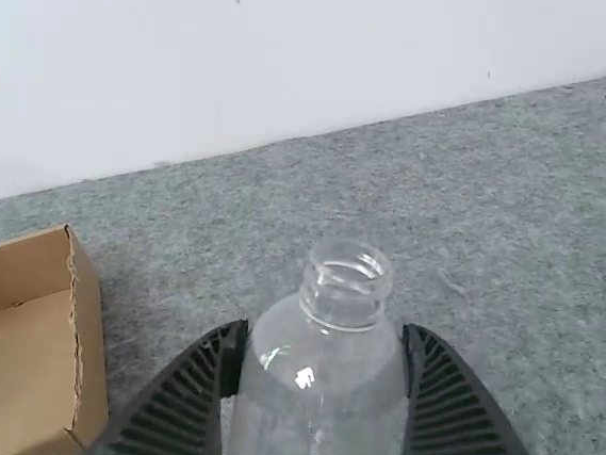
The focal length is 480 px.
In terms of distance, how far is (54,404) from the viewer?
28.9cm

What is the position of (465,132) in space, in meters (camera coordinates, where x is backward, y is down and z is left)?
(-0.464, -0.093, -0.159)

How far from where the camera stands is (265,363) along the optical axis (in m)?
0.119

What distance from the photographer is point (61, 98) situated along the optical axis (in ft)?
1.373

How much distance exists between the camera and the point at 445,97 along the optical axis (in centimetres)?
49.8

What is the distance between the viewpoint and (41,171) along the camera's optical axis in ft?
1.492

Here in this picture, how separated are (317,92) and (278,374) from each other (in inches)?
15.11

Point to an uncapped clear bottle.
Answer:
(345, 282)

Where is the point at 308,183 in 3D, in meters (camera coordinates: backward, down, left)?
(-0.428, -0.039, -0.005)

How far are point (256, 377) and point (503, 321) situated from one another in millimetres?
230

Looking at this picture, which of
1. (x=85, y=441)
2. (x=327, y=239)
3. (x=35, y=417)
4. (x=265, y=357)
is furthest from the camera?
(x=327, y=239)

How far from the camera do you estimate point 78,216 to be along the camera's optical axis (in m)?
0.429

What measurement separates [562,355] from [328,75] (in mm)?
310

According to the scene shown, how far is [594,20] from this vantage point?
47.7 cm

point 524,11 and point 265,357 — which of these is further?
point 524,11

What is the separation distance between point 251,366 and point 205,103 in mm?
367

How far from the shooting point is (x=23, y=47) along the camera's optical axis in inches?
15.26

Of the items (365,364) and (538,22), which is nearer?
(365,364)
